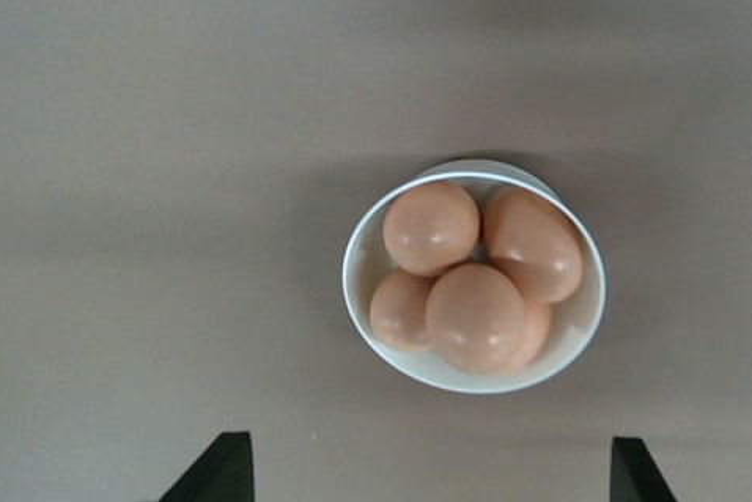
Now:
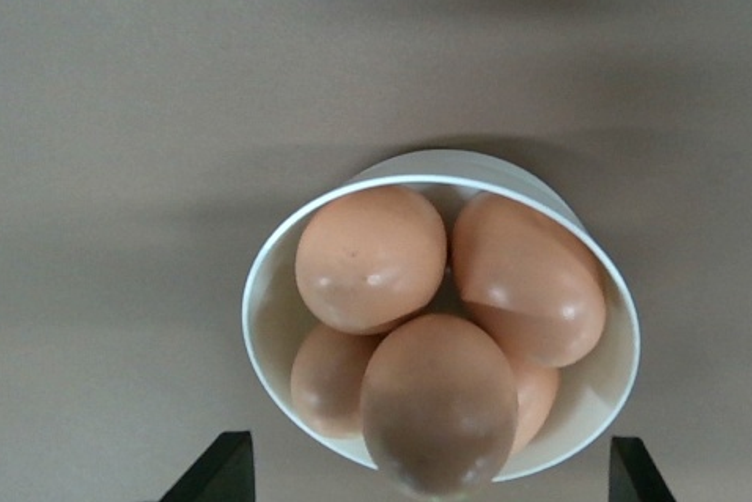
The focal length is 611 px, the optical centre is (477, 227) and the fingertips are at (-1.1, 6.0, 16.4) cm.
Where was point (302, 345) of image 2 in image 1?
[379, 287]
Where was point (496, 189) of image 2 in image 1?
[514, 182]
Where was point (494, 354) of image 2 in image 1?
[511, 288]
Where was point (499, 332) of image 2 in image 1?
[514, 276]
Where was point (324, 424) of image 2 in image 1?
[393, 338]
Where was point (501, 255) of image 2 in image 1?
[516, 226]
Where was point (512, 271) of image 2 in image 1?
[523, 237]
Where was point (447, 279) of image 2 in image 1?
[479, 241]
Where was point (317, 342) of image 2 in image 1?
[390, 284]
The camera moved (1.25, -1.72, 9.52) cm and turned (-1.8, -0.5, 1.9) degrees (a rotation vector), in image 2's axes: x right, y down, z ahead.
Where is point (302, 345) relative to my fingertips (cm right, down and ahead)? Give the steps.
Same point in image 1: (379, 287)
Lens distortion: small
Corrected for the turn = (379, 287) rotated by (1.8, 0.5, -1.9) degrees = (386, 271)
Disparity in x = 386 - 302 = 84 px
Pixels from centre = 386 - 477 = -91 px
Depth = (focal length * move right - pixels from centre * move ahead) / disparity = (611 * 1.25 - (-91) * 9.52) / 84 = (763.75 - (-866.32)) / 84 = 1630.07 / 84 = 19.4 cm
Right of the camera = (x - centre x) * depth / focal length = (302 - 477) * 19.4 / 611 = -5.6 cm
Down from the camera = (y - centre y) * depth / focal length = (345 - 227) * 19.4 / 611 = 3.7 cm
From the fingertips = (right, down, depth) - fingertips = (-5.6, 3.7, 19.4) - (-1.1, 6.0, 16.4) = (-4.5, -2.3, 3.0) cm
Would closing now pinch that exact spot? no
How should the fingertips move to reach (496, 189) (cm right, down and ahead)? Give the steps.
Same point in image 1: (514, 182)
Lens distortion: small
Corrected for the turn = (514, 182) rotated by (1.8, 0.5, -1.9) degrees = (518, 161)
Disparity in y = 161 - 189 = -28 px
Pixels from centre = 161 - 227 = -66 px
Depth = (focal length * move down - pixels from centre * move ahead) / disparity = (611 * (-1.72) - (-66) * 9.52) / (-28) = (-1050.92 - (-628.32)) / (-28) = -422.6 / (-28) = 15.1 cm
Right of the camera = (x - centre x) * depth / focal length = (496 - 477) * 15.1 / 611 = 0.5 cm
Down from the camera = (y - centre y) * depth / focal length = (189 - 227) * 15.1 / 611 = -0.9 cm
From the fingertips = (right, down, depth) - fingertips = (0.5, -0.9, 15.1) - (-1.1, 6.0, 16.4) = (1.6, -6.9, -1.3) cm
Would closing now pinch that exact spot? no
